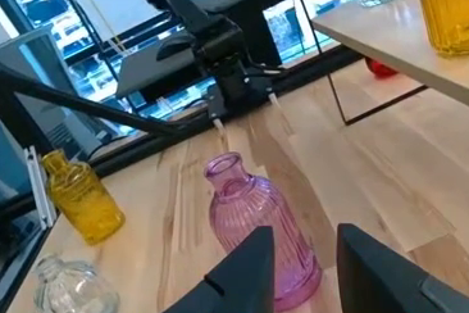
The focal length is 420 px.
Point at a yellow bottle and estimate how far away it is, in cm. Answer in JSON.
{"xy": [77, 191], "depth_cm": 53.8}
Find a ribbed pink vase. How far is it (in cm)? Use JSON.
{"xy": [249, 204], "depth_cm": 29.4}
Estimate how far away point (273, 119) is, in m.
0.673
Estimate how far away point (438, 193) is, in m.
0.376
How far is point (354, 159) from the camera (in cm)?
48.0
